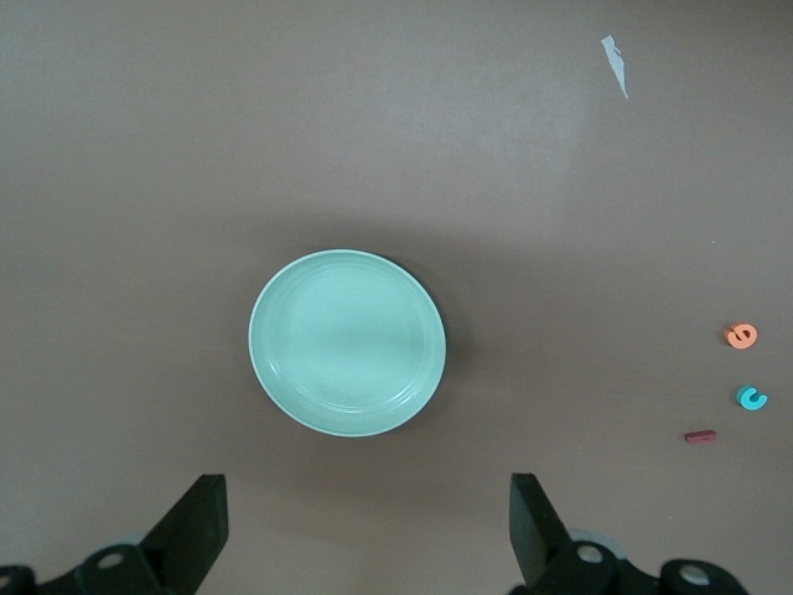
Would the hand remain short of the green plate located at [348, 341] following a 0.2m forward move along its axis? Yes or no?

yes

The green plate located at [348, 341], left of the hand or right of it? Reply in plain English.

In the photo, the green plate located at [348, 341] is found to the left of the gripper.

